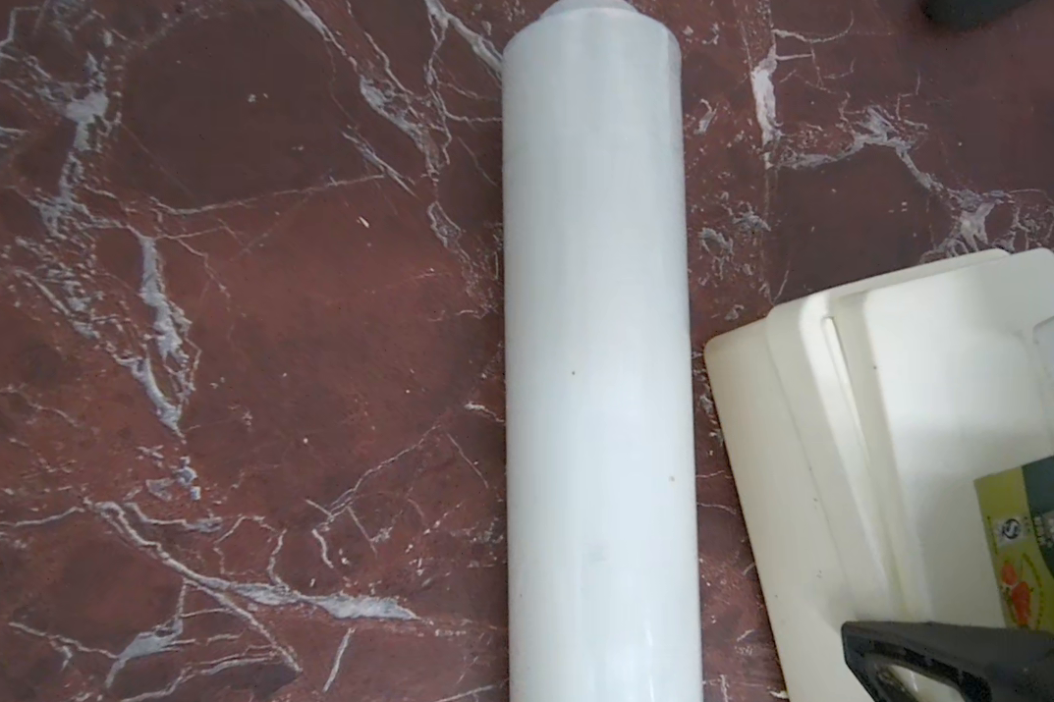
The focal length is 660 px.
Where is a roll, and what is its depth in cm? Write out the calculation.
Location: (599, 501)
Edge pixels: (507, 482), (694, 478)
Size in pixels = sqrt((694 - 507)^2 + (482 - 478)^2) = 187 px
Physical size: about 6.3 cm
Distance from the camera = focal length * physical size / size in pixels = 660 * 6.3 / 187 = 22.2 cm
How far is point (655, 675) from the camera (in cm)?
20.9
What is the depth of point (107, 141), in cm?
23.8
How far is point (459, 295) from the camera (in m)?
0.262
